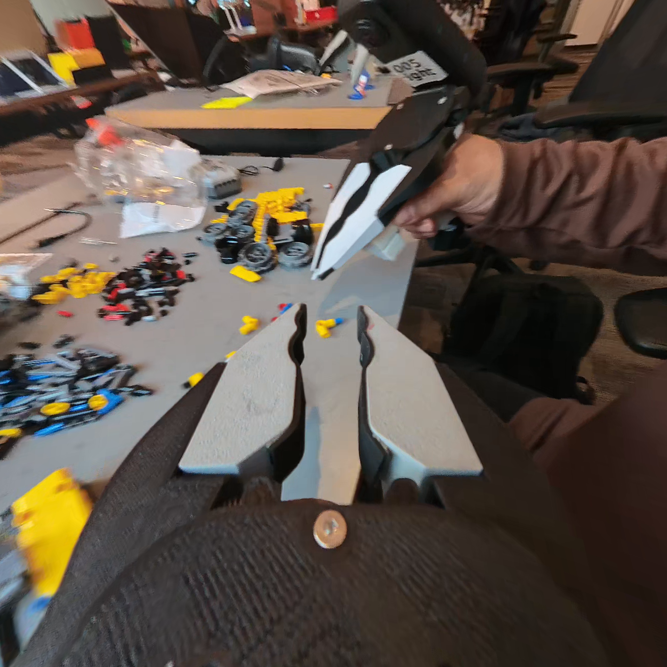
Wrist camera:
Q: nearer the camera? the spot at pixel (111, 181) or the spot at pixel (412, 175)
A: the spot at pixel (412, 175)
Q: Depth check: which is nearer the camera, the spot at pixel (132, 19) or the spot at pixel (406, 253)?
A: the spot at pixel (406, 253)
Q: I'm wondering how far the spot at pixel (406, 253) is from the spot at pixel (50, 489).
A: 33.8cm
Q: Need to know how much deeper the spot at pixel (639, 134) is than the spot at pixel (50, 489).
A: 48.0cm
